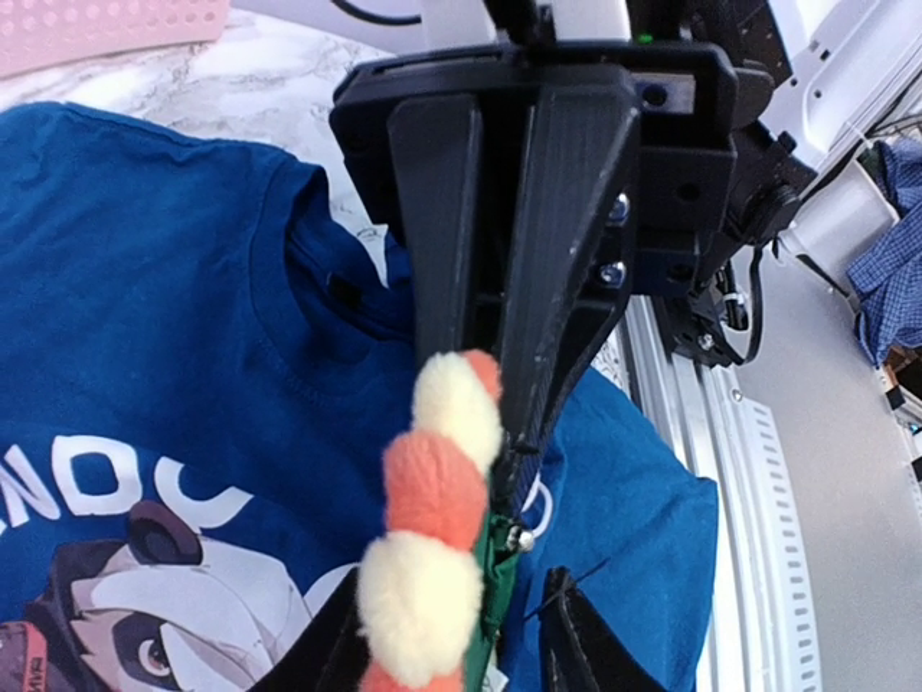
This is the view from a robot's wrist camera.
**Question:** If the camera turned toward the pink basket at x=113, y=32 and badly overshot, from which edge of the view would the pink basket at x=113, y=32 leave, right or left?
**Answer:** Right.

**Question:** To push the pink basket at x=113, y=32 off the farther of the photo's left and right edges, which side of it do I poke, left or right?
**Answer:** Left.

**Question:** Is a left pan the correct fix for the royal blue panda T-shirt at x=206, y=345 being off-centre?
**Answer:** Yes.

